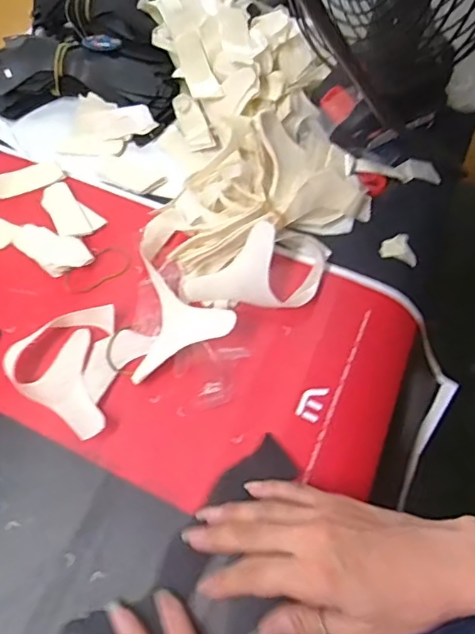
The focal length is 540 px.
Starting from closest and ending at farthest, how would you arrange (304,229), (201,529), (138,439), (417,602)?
(417,602)
(201,529)
(138,439)
(304,229)

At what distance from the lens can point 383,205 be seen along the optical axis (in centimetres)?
49.9

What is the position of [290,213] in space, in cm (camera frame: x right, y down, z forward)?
(4.6, -9.1, 46.7)

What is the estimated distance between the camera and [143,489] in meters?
0.398

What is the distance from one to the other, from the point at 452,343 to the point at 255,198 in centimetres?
85.1

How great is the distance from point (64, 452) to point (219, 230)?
0.696 feet

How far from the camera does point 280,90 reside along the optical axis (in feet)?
1.627

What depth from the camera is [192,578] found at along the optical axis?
370 millimetres

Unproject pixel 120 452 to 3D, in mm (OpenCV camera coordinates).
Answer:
(-88, 100, 409)

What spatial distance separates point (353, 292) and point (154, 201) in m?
0.203

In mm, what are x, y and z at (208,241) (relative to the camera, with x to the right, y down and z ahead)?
(-25, -66, 456)

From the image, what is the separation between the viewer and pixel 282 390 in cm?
42.6

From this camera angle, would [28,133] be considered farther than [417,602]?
Yes

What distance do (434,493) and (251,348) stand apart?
2.690 ft

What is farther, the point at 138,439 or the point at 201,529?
the point at 138,439

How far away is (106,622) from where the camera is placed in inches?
14.06

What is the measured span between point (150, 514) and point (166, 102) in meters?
0.383

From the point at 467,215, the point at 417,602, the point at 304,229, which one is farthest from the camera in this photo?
the point at 467,215

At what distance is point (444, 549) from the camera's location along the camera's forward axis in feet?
1.080

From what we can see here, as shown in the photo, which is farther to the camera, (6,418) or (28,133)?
(28,133)

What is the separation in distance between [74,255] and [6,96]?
0.693 ft

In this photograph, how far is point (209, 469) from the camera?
0.403 meters

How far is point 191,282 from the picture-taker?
45.2 centimetres
